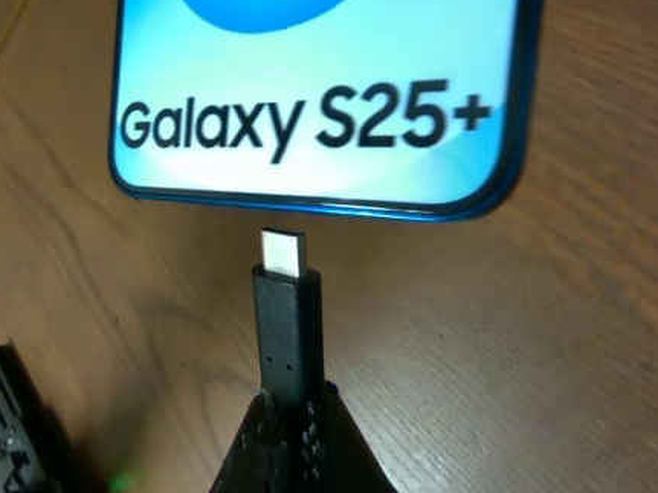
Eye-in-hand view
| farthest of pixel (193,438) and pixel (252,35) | Pixel (193,438). |
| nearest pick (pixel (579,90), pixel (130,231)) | Pixel (579,90). |
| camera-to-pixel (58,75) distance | 57.5 cm. |
